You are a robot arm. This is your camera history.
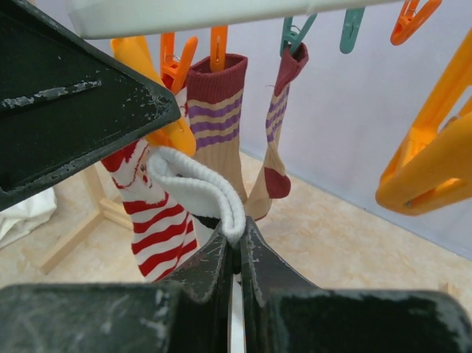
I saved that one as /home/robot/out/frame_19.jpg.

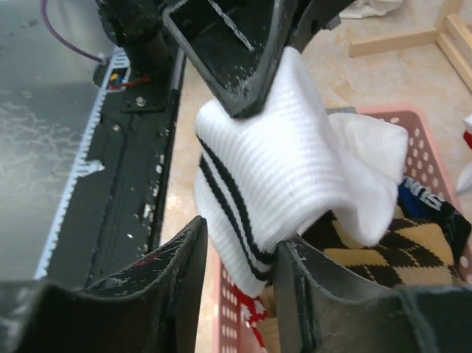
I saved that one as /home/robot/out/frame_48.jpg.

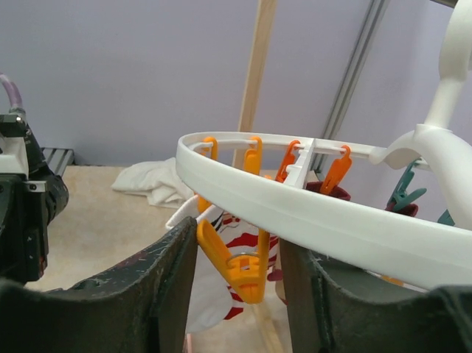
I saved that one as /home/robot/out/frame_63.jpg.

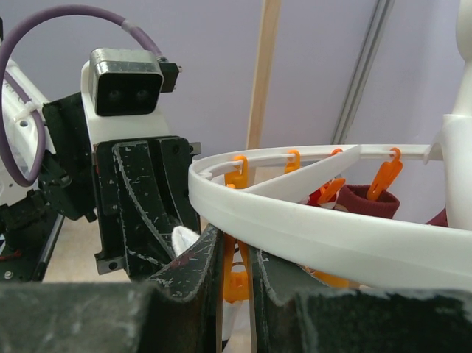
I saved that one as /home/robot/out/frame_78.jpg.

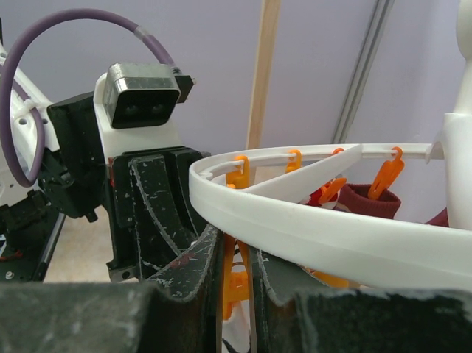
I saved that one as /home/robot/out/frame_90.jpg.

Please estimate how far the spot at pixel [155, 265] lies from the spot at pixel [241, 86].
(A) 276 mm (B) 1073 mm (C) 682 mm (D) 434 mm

C

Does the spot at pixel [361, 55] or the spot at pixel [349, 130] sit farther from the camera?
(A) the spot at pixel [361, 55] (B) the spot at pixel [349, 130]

B

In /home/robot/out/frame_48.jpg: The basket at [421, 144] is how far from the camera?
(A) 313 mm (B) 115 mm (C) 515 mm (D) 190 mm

A

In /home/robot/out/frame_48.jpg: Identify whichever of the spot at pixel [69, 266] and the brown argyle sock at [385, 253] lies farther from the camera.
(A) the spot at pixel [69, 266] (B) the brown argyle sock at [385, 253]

A

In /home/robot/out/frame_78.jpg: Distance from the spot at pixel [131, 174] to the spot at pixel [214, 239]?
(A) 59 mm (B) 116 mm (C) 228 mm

B

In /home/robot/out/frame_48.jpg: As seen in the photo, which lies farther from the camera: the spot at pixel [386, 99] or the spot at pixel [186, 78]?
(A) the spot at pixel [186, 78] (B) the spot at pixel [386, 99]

A

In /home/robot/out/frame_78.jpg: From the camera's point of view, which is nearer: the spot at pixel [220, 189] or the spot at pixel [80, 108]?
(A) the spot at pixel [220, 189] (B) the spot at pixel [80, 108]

A

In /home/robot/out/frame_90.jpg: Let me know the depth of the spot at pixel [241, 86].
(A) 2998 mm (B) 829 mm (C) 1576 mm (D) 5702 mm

B

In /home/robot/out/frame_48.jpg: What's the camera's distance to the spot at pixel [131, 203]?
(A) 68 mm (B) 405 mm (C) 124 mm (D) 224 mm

B

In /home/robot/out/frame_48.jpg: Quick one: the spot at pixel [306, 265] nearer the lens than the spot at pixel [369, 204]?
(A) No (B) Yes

B

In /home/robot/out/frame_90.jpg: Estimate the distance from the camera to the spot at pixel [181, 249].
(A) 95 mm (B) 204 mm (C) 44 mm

B

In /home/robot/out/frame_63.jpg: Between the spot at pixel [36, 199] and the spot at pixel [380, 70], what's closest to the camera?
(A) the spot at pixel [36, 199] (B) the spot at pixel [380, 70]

A

